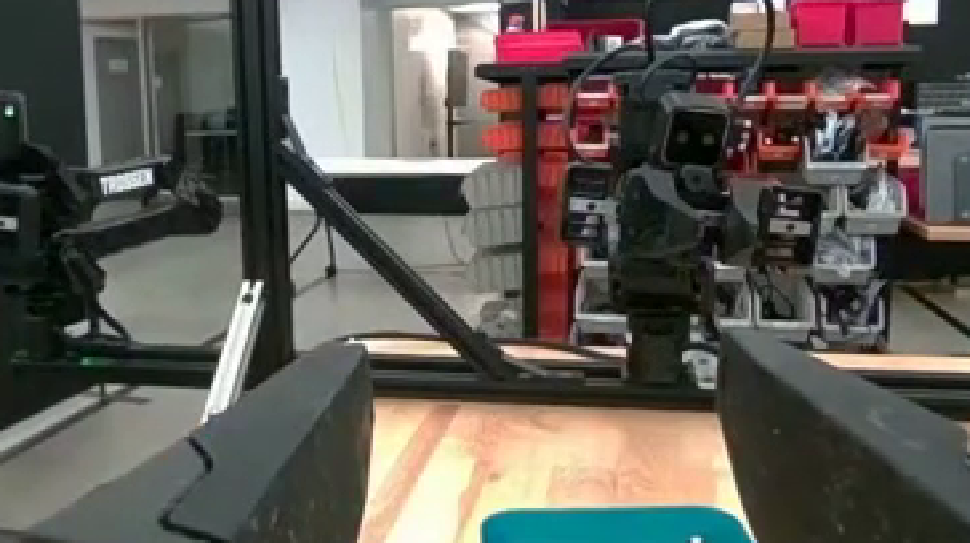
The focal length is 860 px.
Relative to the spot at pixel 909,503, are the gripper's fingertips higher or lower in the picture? The gripper's fingertips are higher in the picture.
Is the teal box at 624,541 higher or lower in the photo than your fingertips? The teal box at 624,541 is lower in the photo.
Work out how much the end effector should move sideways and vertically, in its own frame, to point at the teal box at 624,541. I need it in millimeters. The sideways and vertical offset from the gripper's axis to the teal box at 624,541 is 76 mm to the right and 284 mm down.
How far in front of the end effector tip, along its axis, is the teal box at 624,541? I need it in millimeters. Around 287 mm to go.
